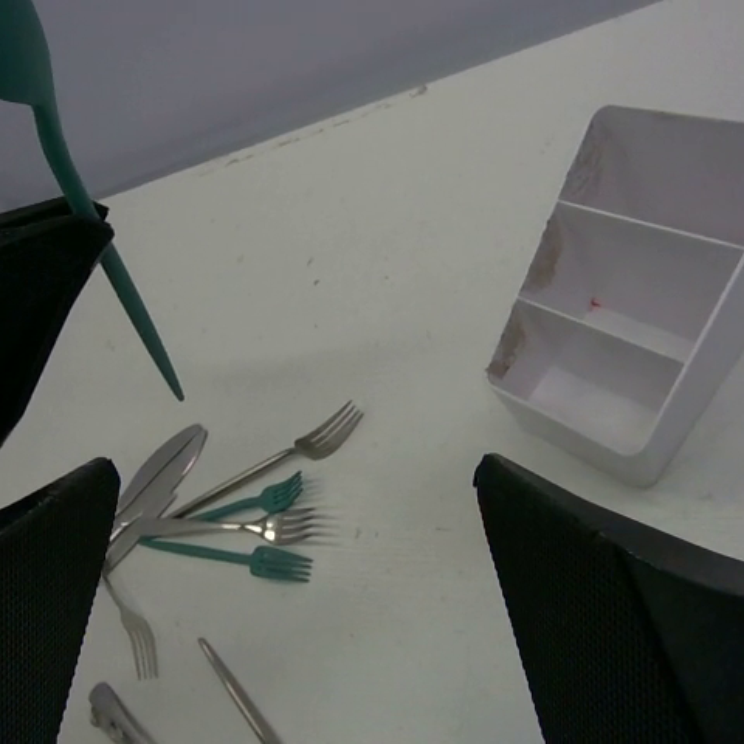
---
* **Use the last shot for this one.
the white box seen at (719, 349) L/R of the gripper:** Right.
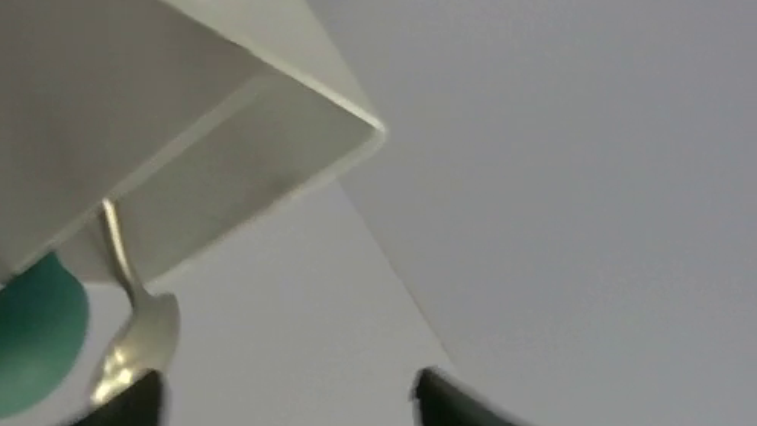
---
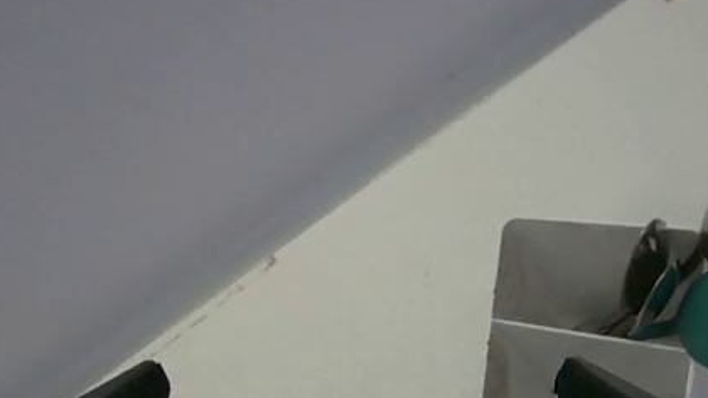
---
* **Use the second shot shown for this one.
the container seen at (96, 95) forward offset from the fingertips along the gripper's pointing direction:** 3.0 cm.
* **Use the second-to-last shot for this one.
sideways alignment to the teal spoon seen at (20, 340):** 7.0 cm left.
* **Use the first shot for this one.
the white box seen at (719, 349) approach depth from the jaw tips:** 12.8 cm.
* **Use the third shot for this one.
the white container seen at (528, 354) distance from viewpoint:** 34.3 cm.
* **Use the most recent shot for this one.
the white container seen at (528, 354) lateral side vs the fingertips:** Right.
